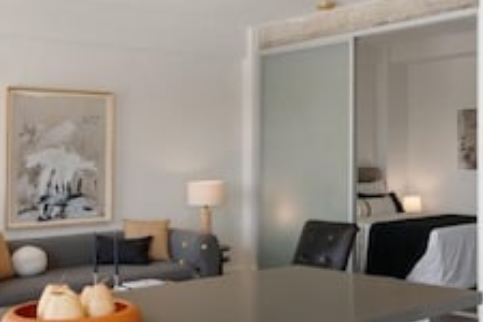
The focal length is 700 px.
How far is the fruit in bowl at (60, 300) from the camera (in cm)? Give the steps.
Opposite edges: (36, 306), (83, 306)
Physical size ≈ 11.1 cm
Size in the image = 83 − 36 = 47 px
Depth = focal length × physical size / size in the image = 700 × 11.1 / 47 = 165.3 cm
